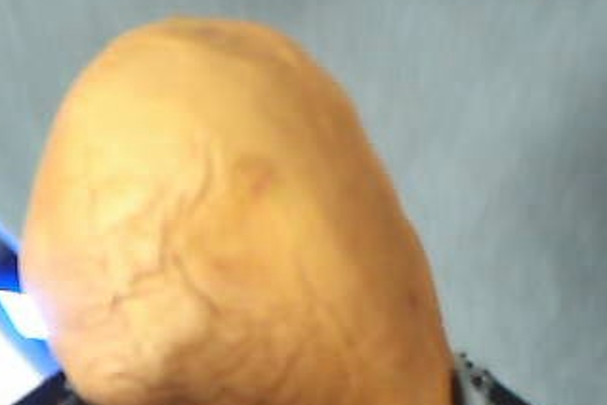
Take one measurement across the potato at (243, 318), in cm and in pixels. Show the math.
Actual size ≈ 5.0 cm
Opposite edges: (77, 390), (418, 244)
Size in the image = √((418 − 77)² + (390 − 244)²) = 371 px
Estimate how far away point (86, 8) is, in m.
0.343
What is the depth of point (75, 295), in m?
0.105
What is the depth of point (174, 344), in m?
0.103
